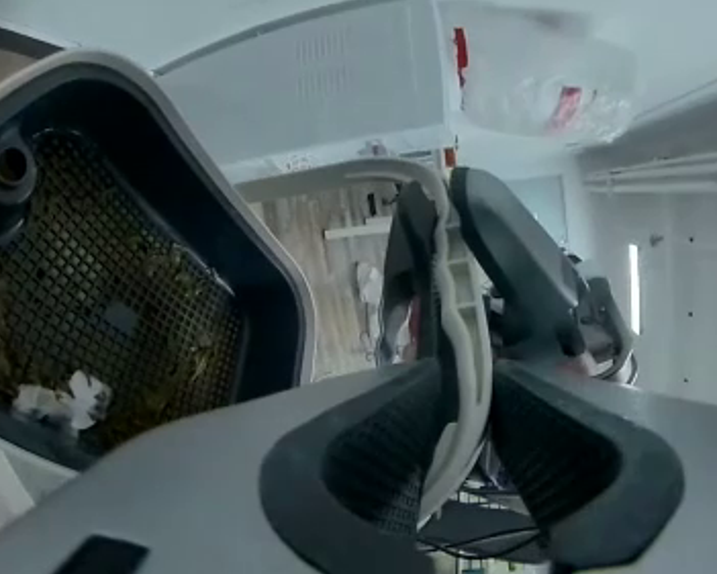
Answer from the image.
Going straight from the spot at (329,231) to the strip at (452,311) covers 165 centimeters.
Going straight from the spot at (660,201) to the spot at (687,317) covers 147 centimeters.
Going straight from the spot at (579,485) to the spot at (613,225) covers 427 centimeters.
Going straight from the spot at (711,354) to the spot at (438,139) covers 392 centimeters.
In this image, the depth of the spot at (687,317) is roughly 228 centimeters.
Between the spot at (660,201) and the strip at (452,311), the greater distance from the camera belongs to the spot at (660,201).
The nearer to the camera, of the spot at (329,231) and the spot at (438,139), is the spot at (438,139).
